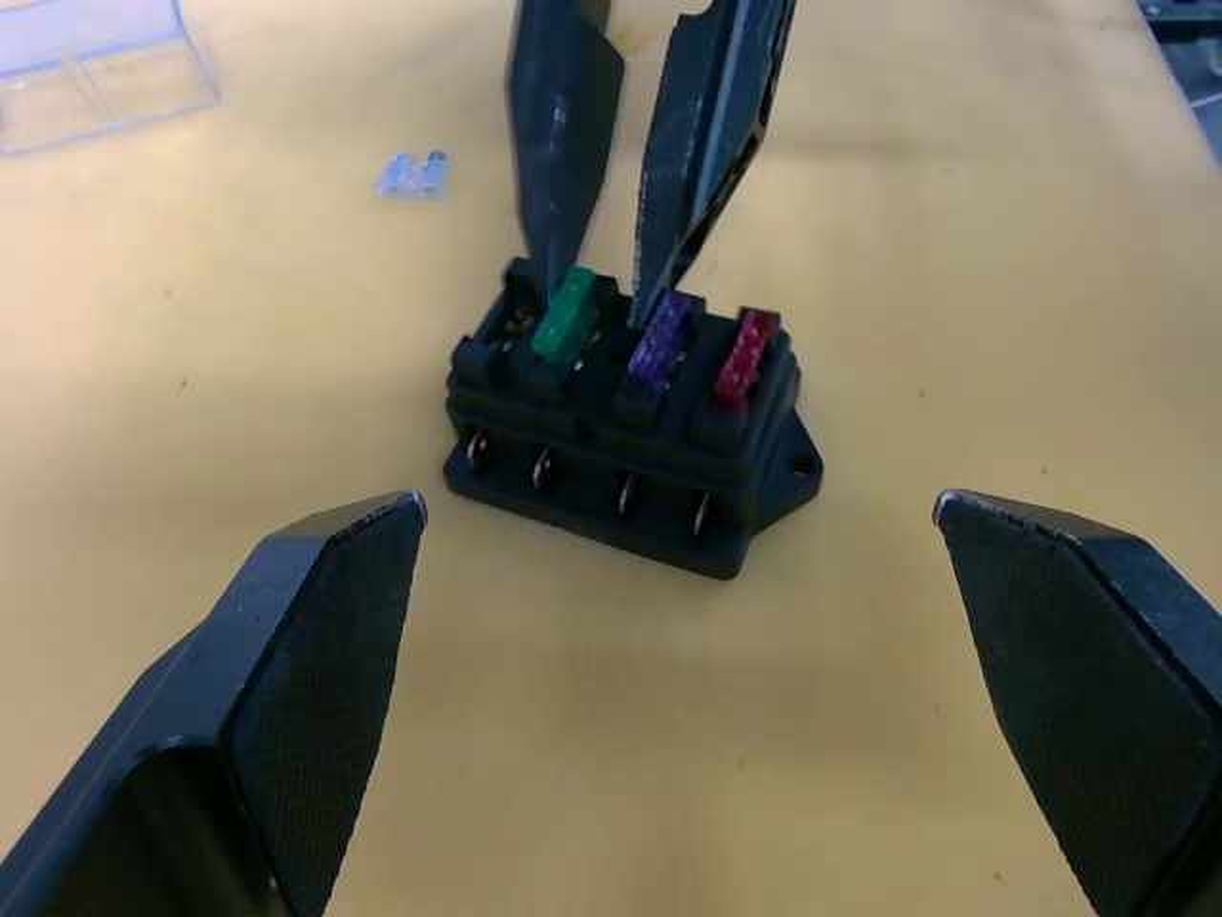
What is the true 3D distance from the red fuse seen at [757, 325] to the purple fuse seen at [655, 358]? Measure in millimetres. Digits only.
19
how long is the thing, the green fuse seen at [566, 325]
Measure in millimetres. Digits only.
19
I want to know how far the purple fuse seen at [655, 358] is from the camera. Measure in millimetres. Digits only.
136
